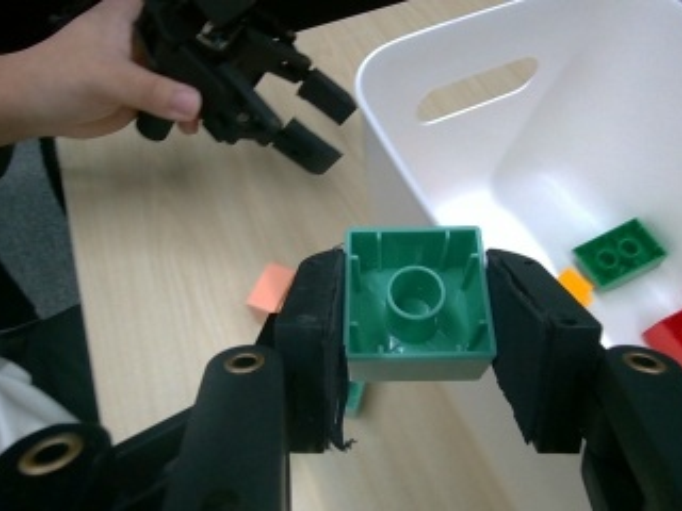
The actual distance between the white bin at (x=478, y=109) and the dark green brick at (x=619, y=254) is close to 0.130 meters.
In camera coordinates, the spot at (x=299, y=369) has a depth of 0.074 meters.
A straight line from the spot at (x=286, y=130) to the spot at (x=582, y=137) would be 0.198 meters long.
